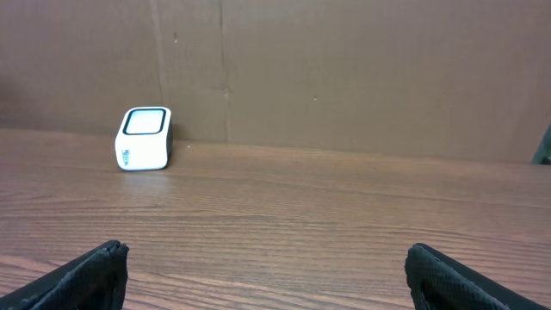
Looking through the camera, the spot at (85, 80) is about 0.63 metres away.
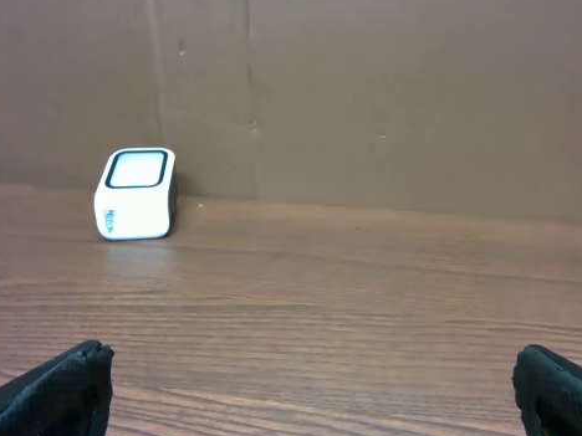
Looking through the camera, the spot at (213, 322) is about 0.39 metres away.
